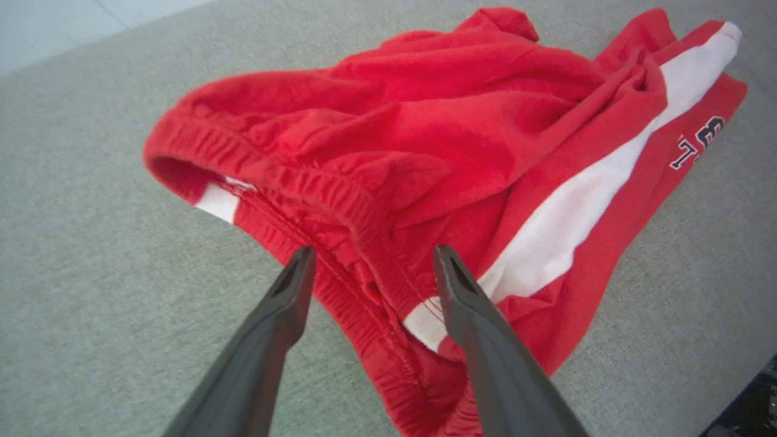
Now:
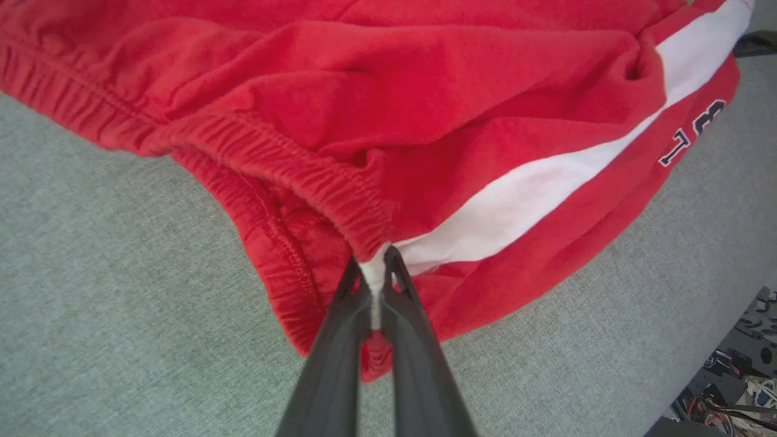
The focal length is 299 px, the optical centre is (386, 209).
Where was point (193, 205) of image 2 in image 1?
hidden
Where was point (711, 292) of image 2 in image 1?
[694, 272]
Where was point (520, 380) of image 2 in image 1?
hidden
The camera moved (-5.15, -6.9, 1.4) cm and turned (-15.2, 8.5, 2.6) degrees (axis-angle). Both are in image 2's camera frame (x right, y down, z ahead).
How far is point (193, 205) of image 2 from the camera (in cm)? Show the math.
Match in image 1: hidden, so can't triangulate
Depth by eye ≈ 13.5 cm
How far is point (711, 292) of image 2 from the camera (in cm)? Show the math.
Match in image 1: (694, 272)
Lens distortion: too large to triangulate
Depth by eye ≈ 17.3 cm
